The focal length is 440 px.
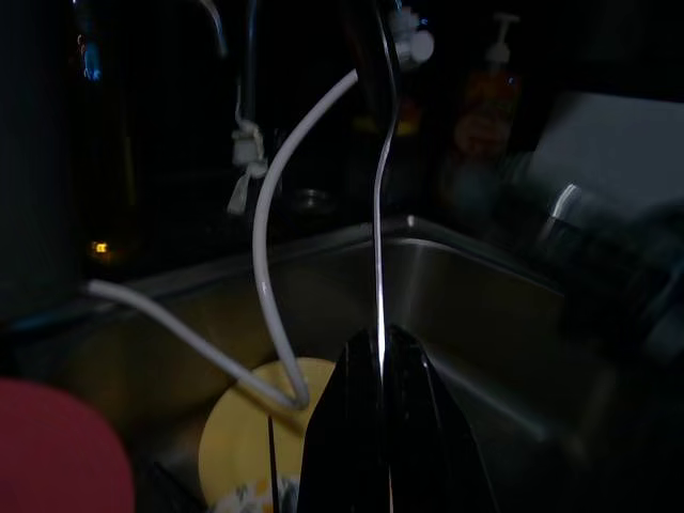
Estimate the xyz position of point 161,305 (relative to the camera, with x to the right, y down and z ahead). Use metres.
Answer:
(-0.168, 0.045, 0.394)

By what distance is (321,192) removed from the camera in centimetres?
58.5

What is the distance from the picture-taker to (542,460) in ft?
1.663

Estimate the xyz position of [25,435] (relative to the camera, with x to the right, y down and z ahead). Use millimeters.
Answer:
(-159, 89, 214)

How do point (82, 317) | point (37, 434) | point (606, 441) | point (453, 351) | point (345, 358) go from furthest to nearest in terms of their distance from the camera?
point (453, 351)
point (606, 441)
point (82, 317)
point (37, 434)
point (345, 358)

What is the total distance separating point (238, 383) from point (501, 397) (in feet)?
1.104

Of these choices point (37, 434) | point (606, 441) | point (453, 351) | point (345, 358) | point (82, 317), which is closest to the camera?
point (345, 358)

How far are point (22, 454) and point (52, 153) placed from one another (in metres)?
0.189

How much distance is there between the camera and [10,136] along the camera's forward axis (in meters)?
0.261

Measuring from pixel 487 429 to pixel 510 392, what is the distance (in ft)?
0.199

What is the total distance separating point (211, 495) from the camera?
0.403 m

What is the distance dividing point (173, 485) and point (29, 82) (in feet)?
1.164

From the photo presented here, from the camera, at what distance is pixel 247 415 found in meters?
0.468

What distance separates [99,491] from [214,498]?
240 mm

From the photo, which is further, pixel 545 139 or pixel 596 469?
pixel 545 139

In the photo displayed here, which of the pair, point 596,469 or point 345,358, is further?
point 596,469

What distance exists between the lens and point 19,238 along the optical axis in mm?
284

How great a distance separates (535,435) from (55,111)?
591 millimetres

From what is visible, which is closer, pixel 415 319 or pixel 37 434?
pixel 37 434

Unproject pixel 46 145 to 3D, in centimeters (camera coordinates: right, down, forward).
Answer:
(-19.8, -7.2, 28.4)

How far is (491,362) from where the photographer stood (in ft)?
1.895

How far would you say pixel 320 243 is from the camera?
1.738ft

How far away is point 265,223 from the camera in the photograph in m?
0.348
